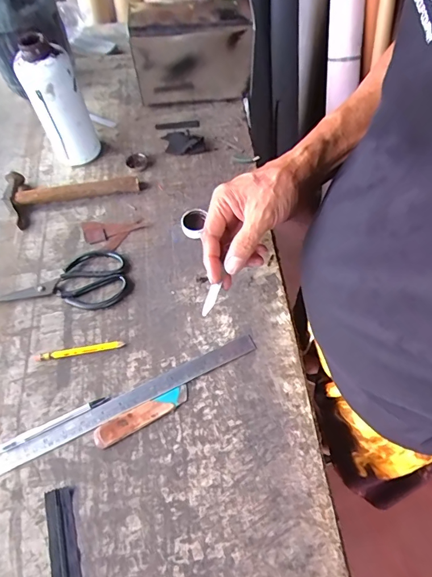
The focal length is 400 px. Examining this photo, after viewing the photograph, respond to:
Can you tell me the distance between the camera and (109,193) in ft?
2.374

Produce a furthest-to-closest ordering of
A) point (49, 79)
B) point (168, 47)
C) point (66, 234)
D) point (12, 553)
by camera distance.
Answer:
1. point (168, 47)
2. point (66, 234)
3. point (49, 79)
4. point (12, 553)

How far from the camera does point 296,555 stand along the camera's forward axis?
1.463 ft

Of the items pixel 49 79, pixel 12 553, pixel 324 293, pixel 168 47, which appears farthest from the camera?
pixel 168 47

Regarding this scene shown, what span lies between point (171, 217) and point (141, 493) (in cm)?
43.0

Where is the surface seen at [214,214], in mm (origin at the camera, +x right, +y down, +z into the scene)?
(-2, -70, 378)

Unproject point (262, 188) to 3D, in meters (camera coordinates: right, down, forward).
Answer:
(0.043, -0.092, 0.365)

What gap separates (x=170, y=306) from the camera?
0.608 m

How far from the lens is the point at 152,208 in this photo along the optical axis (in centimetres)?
70.7

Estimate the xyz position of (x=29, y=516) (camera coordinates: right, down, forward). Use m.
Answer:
(-0.224, 0.274, 0.477)

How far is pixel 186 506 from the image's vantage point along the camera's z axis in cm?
47.5

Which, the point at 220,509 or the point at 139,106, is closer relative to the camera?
the point at 220,509

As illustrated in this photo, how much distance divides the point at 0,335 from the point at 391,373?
0.545m

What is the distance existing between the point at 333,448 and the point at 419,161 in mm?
602

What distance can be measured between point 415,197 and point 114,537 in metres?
0.475

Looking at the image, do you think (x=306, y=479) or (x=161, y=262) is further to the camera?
(x=161, y=262)

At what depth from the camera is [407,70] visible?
25.4 cm

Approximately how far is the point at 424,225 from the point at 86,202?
2.024 feet

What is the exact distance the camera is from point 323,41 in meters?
1.545

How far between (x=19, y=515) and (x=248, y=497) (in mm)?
276

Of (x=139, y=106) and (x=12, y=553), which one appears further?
(x=139, y=106)

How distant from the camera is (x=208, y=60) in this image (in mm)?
848

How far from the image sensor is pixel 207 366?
1.829 ft
